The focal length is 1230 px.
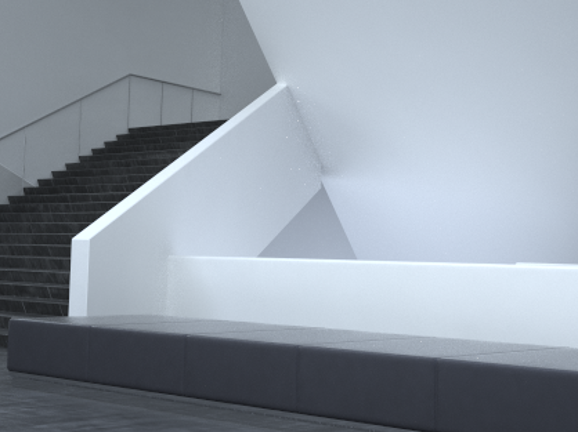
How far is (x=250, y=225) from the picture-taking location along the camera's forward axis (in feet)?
57.5

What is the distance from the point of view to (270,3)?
17.0 metres

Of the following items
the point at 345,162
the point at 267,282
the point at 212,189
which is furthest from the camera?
the point at 345,162

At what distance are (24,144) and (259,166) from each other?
20.5 feet

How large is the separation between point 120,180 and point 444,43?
7.69 m

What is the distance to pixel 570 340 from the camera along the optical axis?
11005mm

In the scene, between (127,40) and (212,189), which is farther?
(127,40)

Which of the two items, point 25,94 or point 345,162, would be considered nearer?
point 345,162

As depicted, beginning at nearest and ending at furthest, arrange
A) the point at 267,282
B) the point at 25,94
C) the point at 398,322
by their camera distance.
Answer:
the point at 398,322
the point at 267,282
the point at 25,94

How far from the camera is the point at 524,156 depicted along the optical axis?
52.0 feet

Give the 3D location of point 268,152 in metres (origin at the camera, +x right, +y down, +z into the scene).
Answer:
(-0.29, -0.94, 18.11)

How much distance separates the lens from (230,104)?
1086 inches

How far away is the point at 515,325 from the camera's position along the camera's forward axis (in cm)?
1144

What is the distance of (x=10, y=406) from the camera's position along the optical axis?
9.28 m

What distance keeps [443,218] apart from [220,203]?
408 centimetres

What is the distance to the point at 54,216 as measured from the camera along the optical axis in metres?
19.6

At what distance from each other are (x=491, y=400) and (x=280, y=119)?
11.8 metres

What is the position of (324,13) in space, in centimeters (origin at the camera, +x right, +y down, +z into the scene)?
(47, -272, 1625)

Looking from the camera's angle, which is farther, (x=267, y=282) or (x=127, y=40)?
(x=127, y=40)

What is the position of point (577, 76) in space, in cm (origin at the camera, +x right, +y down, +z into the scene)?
(327, -158, 1369)

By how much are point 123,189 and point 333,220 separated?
6.20 meters

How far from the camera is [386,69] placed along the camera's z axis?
53.7 feet

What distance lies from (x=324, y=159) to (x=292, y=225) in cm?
606
